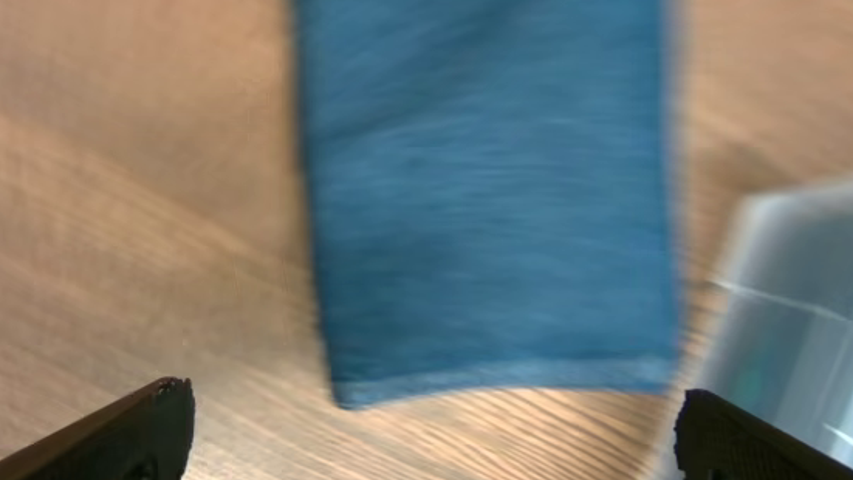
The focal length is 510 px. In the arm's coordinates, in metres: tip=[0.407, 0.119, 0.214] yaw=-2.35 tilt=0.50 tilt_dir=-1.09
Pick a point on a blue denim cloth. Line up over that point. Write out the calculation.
Blue denim cloth: pixel (483, 51)
Spot straight below the gripper: (376, 299)
Offset right in the picture ≈ 0.053 m
Offset up in the picture ≈ 0.130 m
Picture right, in the arm's axes = (cos(yaw), sin(yaw)) = (cos(-2.35), sin(-2.35)) = (-0.703, -0.711)
Picture up, in the arm's axes = (-sin(yaw), cos(yaw)) = (0.711, -0.703)
Move = offset right × picture right + offset up × picture up = 0.053 × (-0.703, -0.711) + 0.130 × (0.711, -0.703) = (0.055, -0.129) m
New position = tip + move = (0.407, 0.119) + (0.055, -0.129) = (0.462, -0.010) m
Length of the move = √(0.055² + (-0.129)²) = 0.140 m
Lined up already (within 0.02 m)? 0.140 ≥ 0.02, so no
